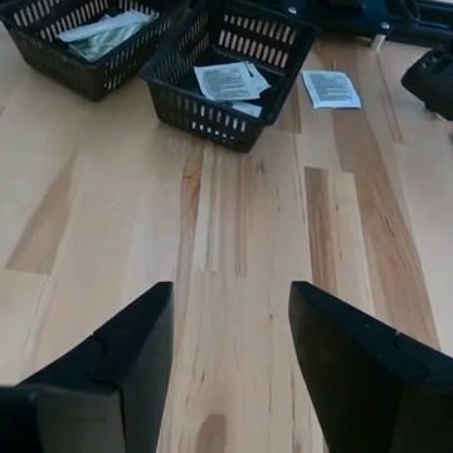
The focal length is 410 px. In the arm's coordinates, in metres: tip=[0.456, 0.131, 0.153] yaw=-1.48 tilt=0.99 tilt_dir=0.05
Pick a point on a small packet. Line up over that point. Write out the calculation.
Small packet: pixel (330, 86)
Spot straight below the gripper: (199, 418)
Offset right in the picture ≈ 0.131 m
Offset up in the picture ≈ 0.314 m
Picture right, in the arm's axes = (cos(yaw), sin(yaw)) = (cos(-1.48), sin(-1.48)) = (0.091, -0.996)
Picture up, in the arm's axes = (-sin(yaw), cos(yaw)) = (0.996, 0.091)
Move = offset right × picture right + offset up × picture up = 0.131 × (0.091, -0.996) + 0.314 × (0.996, 0.091) = (0.325, -0.102) m
New position = tip + move = (0.456, 0.131) + (0.325, -0.102) = (0.781, 0.029) m
Distance to move = √(0.325² + (-0.102)²) = 0.341 m
Already lined up (within 0.02 m)? 0.341 ≥ 0.02, so no
